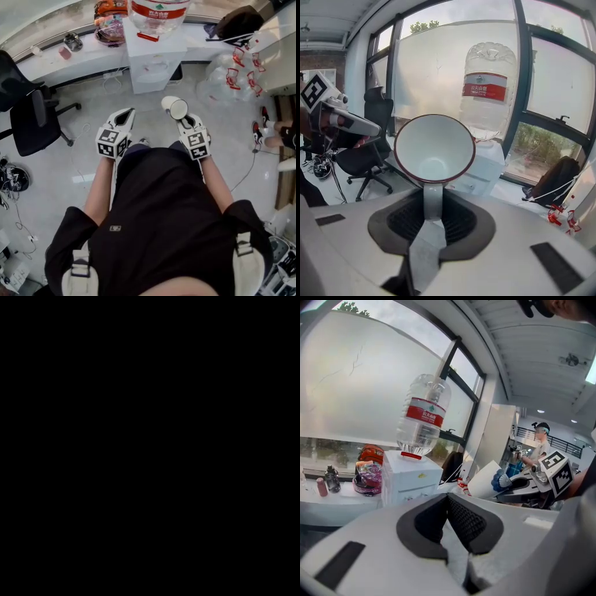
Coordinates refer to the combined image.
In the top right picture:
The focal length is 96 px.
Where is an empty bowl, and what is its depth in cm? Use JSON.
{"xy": [433, 148], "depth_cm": 11.0}
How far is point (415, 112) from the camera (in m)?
1.32
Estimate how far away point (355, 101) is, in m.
1.68
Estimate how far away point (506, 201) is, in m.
0.64
